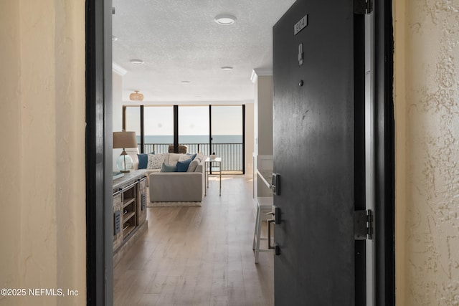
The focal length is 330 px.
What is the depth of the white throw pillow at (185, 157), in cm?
899.2
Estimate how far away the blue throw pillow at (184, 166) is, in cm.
655.5
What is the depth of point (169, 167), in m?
6.551
